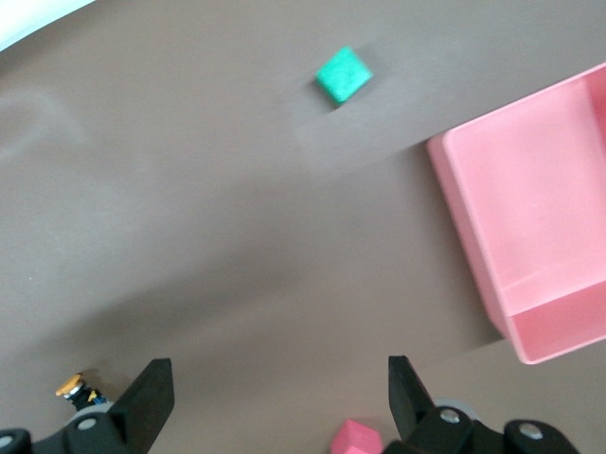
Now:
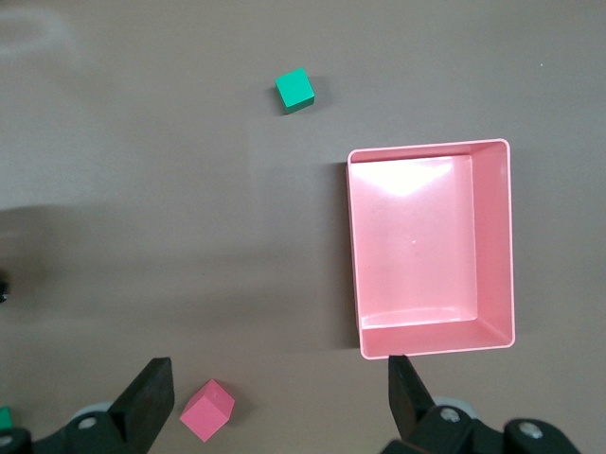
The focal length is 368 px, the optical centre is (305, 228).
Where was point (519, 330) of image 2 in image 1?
out of view
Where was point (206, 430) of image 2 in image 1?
out of view
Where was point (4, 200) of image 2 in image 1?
[70, 309]
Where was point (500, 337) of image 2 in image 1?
out of view
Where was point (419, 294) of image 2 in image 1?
[556, 262]
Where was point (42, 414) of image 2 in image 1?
out of view
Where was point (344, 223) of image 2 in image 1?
[444, 211]
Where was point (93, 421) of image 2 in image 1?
on the gripper
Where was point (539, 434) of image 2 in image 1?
on the gripper
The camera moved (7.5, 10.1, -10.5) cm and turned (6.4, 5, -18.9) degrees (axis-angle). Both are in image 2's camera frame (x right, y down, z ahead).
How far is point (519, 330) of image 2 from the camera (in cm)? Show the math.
Same point in image 1: out of view, so can't triangulate
Depth ~ 66.7 cm
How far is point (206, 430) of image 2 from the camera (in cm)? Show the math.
Same point in image 1: out of view, so can't triangulate
Depth ~ 61.1 cm
